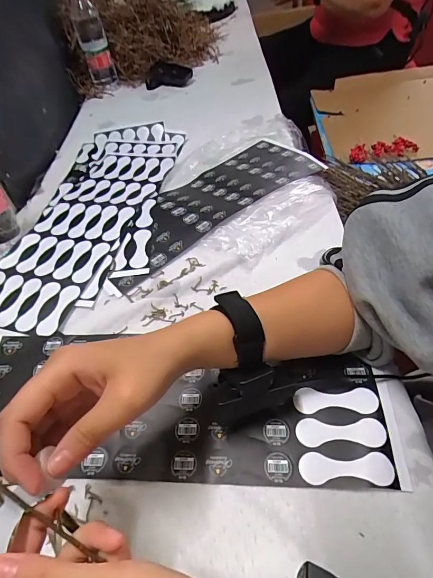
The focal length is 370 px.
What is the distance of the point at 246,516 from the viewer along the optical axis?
0.29 meters

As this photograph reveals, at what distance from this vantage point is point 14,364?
0.40 metres

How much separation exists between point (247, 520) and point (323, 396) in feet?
0.41

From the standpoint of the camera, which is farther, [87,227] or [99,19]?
[99,19]

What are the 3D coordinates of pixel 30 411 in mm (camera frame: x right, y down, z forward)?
(-104, 69, 207)

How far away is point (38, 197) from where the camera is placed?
0.65 m

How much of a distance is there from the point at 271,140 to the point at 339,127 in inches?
21.99

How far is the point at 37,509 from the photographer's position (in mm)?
207

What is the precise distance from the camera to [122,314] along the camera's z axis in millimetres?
430

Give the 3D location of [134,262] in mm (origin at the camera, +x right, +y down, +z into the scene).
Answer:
(-106, -35, 479)

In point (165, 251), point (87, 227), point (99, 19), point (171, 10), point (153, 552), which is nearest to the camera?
point (153, 552)

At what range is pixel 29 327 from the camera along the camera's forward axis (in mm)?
425

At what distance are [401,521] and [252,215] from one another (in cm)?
36.9

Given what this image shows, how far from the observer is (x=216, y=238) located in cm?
49.2

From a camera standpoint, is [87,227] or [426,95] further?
[426,95]

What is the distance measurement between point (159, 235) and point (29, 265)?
0.580 feet

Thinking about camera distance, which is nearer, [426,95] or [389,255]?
[389,255]

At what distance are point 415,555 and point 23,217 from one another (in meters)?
0.64

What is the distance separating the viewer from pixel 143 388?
0.750 ft

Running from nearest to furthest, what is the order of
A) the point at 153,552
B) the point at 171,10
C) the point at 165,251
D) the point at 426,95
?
the point at 153,552
the point at 165,251
the point at 171,10
the point at 426,95

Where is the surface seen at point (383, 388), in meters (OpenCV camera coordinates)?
(0.155, 0.092, 0.341)

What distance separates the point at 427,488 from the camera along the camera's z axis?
0.29 metres

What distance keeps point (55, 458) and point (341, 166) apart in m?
0.80
